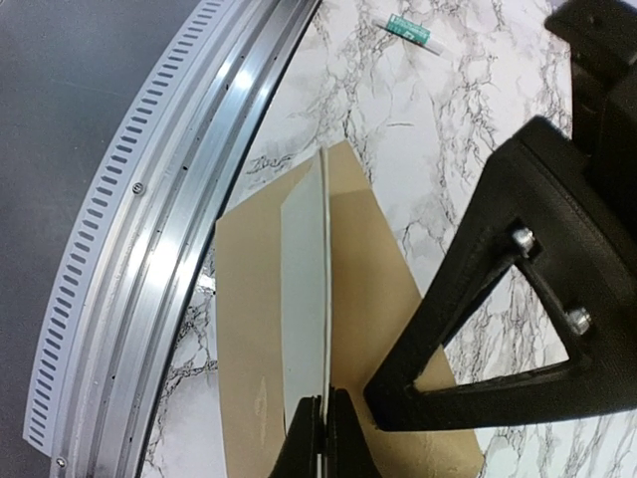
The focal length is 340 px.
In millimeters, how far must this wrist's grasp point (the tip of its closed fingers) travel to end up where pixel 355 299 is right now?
37

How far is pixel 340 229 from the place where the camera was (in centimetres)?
11.3

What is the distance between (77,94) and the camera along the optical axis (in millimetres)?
283

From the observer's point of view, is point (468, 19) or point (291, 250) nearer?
point (291, 250)

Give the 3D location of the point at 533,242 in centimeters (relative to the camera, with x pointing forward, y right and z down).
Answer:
(6.3, 4.8, 0.1)

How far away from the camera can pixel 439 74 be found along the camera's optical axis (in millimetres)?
331

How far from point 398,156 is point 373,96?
6.7 centimetres

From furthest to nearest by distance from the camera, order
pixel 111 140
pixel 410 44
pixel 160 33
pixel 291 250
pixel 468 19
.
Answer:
pixel 468 19 → pixel 410 44 → pixel 160 33 → pixel 111 140 → pixel 291 250

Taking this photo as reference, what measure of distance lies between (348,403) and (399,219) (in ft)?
0.745

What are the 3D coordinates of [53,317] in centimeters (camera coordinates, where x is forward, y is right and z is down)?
(24.5, -23.2, 7.2)

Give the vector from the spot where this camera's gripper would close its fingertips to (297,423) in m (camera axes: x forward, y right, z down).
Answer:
(-0.017, -0.004, -0.006)

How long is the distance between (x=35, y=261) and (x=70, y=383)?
117 mm

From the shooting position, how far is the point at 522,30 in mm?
373

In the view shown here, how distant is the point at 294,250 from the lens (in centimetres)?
12.4

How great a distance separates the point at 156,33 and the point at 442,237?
36.3 cm

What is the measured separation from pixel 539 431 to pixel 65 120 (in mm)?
599

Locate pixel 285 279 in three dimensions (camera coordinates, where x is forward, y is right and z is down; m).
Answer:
(0.133, -0.010, 0.016)

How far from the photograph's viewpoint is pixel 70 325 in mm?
246

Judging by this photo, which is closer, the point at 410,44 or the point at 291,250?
the point at 291,250

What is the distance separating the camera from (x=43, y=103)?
0.277 m

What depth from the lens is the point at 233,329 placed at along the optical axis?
0.166 m

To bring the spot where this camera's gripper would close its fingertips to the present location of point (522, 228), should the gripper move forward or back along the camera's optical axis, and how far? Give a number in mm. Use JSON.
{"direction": "back", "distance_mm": 29}

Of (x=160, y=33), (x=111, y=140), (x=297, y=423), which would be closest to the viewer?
(x=297, y=423)

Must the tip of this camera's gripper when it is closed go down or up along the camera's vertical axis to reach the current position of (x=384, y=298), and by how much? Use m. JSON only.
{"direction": "up", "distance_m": 0.033}

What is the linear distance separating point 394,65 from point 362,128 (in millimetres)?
93

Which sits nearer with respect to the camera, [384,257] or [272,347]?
[384,257]

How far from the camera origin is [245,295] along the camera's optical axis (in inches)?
6.30
